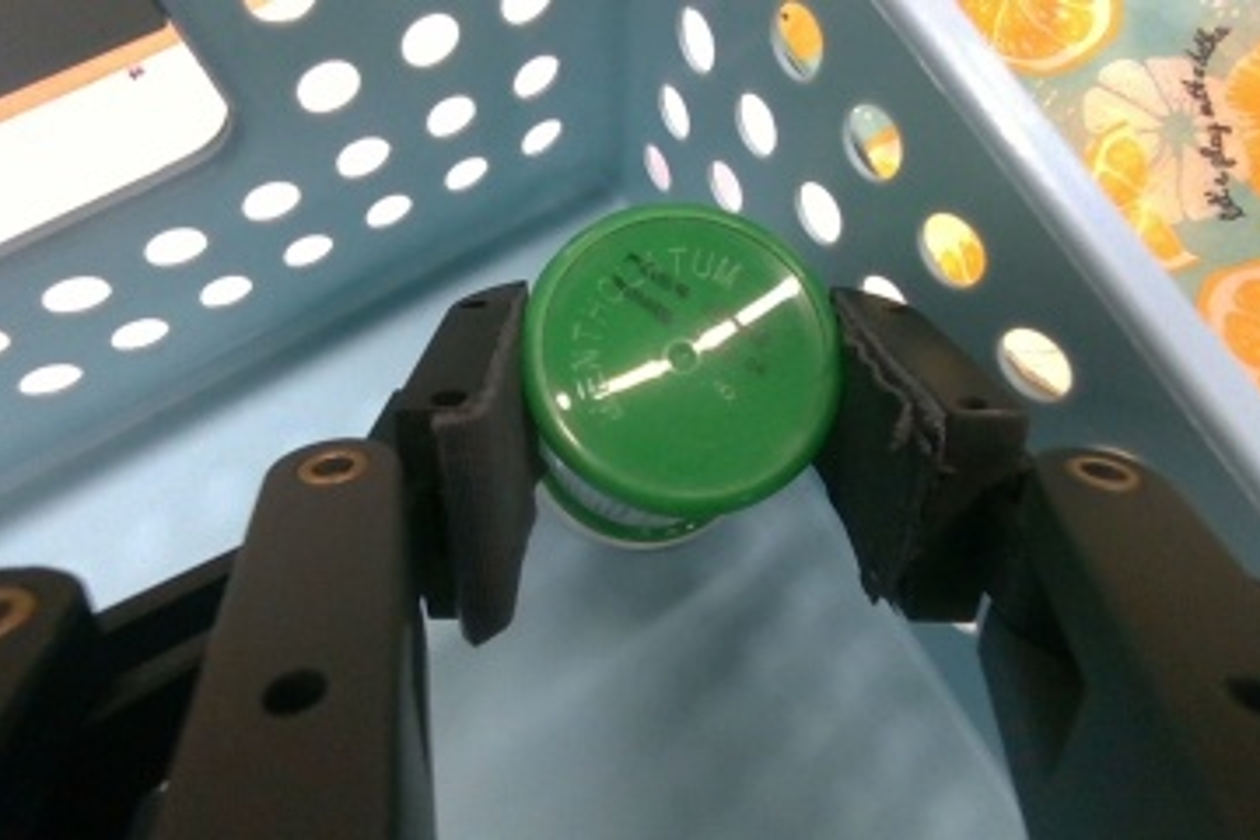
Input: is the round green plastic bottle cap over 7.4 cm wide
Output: Nope
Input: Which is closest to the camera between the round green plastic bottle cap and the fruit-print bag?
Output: The round green plastic bottle cap
